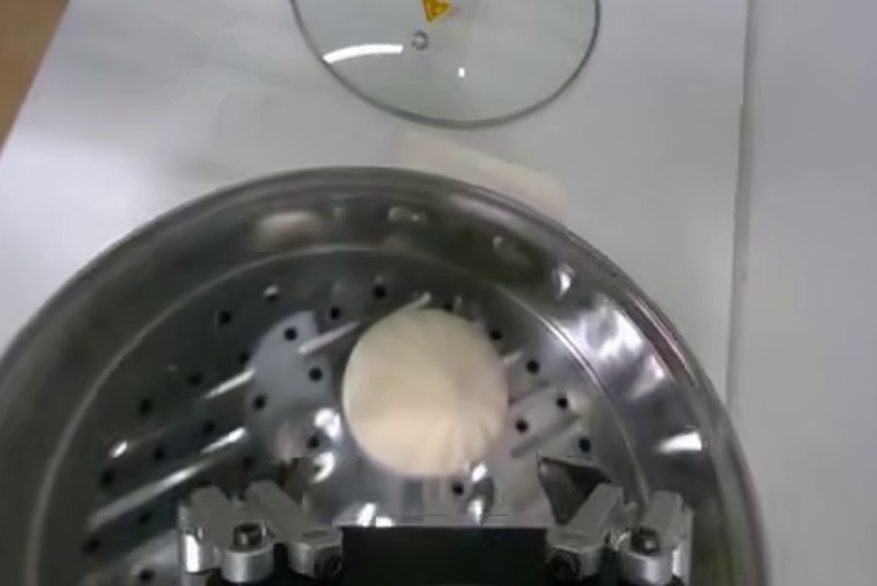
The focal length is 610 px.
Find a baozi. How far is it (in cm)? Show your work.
Location: (426, 395)
Endpoints: (351, 355), (504, 431)
Size in pixels = sqrt((504 - 351)**2 + (431 - 355)**2) = 171 px
True size ~ 7.4 cm
Distance from the camera = focal length * true size / size in pixels = 610 * 7.4 / 171 = 26.4 cm
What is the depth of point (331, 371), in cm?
29.4
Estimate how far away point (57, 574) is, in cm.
25.4
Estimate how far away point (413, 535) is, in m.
0.163
